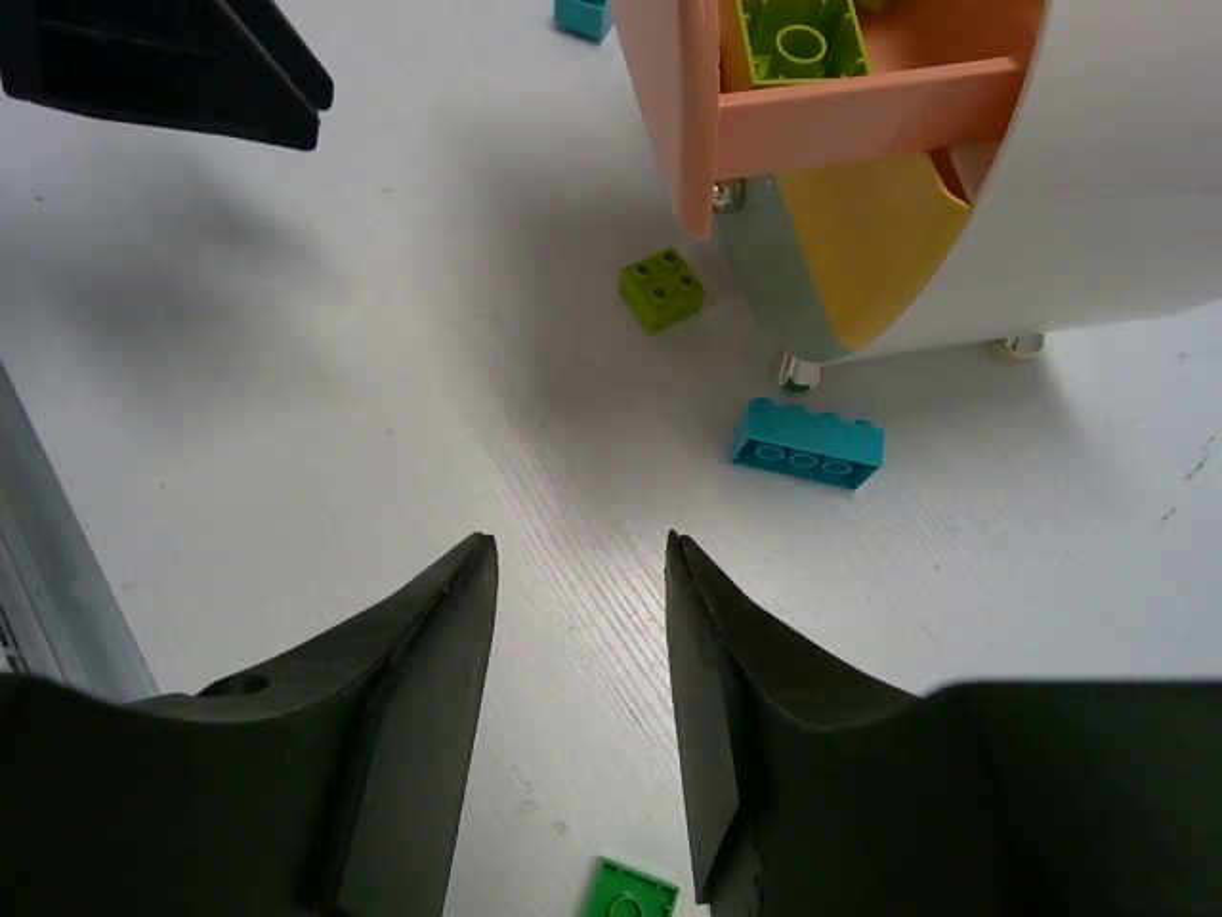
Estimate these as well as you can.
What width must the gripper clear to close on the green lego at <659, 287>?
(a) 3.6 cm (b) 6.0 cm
a
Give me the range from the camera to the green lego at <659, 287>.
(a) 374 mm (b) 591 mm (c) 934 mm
a
